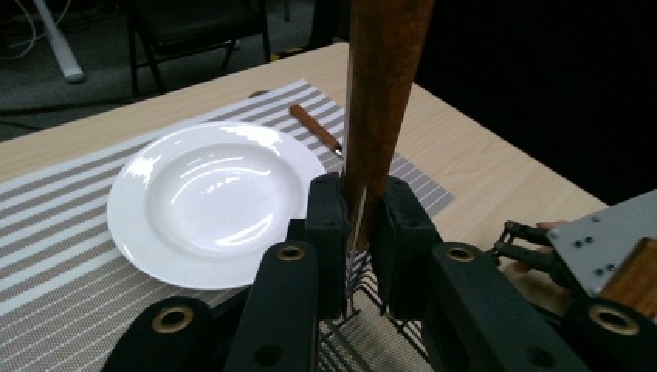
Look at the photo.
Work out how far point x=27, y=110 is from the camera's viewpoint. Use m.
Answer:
1.342 metres
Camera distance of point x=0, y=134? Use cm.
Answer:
124.8 centimetres
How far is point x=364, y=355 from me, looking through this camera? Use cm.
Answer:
27.1 centimetres
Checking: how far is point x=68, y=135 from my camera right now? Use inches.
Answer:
15.6 inches
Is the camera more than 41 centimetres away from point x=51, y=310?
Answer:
no
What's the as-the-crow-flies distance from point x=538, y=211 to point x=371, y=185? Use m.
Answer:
0.404 metres
